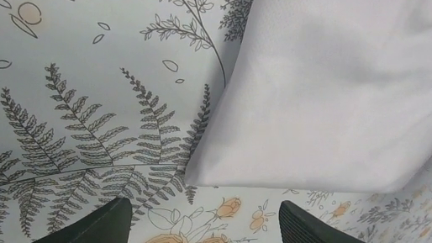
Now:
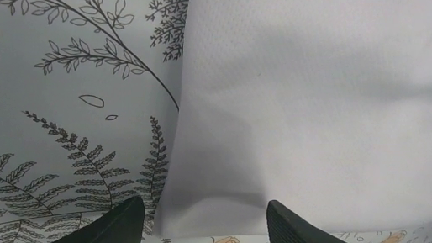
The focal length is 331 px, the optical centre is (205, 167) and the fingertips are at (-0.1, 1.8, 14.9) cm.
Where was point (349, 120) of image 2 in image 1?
[332, 99]
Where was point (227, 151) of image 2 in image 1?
[256, 115]
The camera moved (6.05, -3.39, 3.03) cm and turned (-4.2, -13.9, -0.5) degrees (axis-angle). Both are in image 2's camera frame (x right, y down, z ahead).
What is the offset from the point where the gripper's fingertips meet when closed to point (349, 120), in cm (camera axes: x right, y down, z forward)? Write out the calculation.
Match in image 1: (332, 99)
Lens distortion: small
Corrected for the turn = (332, 99) rotated by (4.2, 13.9, 0.5) degrees = (441, 63)
Disparity in x = 441 - 349 = 92 px
Pixels from centre = 441 - 205 = 236 px
Depth = (focal length × move right - pixels from centre × move ahead) / disparity = (331 × 6.05 - 236 × 3.03) / 92 = (2002.55 - 715.08) / 92 = 1287.47 / 92 = 14.0 cm
Right of the camera = (x - centre x) × depth / focal length = (349 - 205) × 14.0 / 331 = 6.1 cm
Down from the camera = (y - centre y) × depth / focal length = (120 - 167) × 14.0 / 331 = -2.0 cm
Offset = (right, down, depth) - fingertips = (6.1, -2.0, 14.0) - (-0.1, 1.8, 14.9) = (6.2, -3.8, -0.9) cm
Between the fingers? no
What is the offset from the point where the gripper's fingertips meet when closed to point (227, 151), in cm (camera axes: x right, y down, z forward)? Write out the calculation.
Match in image 1: (256, 115)
Lens distortion: small
Corrected for the turn = (256, 115) rotated by (4.2, 13.9, 0.5) degrees = (345, 86)
Disparity in x = 345 - 227 = 118 px
Pixels from centre = 345 - 205 = 140 px
Depth = (focal length × move right - pixels from centre × move ahead) / disparity = (331 × 6.05 - 140 × 3.03) / 118 = (2002.55 - 424.2) / 118 = 1578.35 / 118 = 13.4 cm
Right of the camera = (x - centre x) × depth / focal length = (227 - 205) × 13.4 / 331 = 0.9 cm
Down from the camera = (y - centre y) × depth / focal length = (151 - 167) × 13.4 / 331 = -0.6 cm
Offset = (right, down, depth) - fingertips = (0.9, -0.6, 13.4) - (-0.1, 1.8, 14.9) = (1.0, -2.4, -1.5) cm
Between the fingers? no
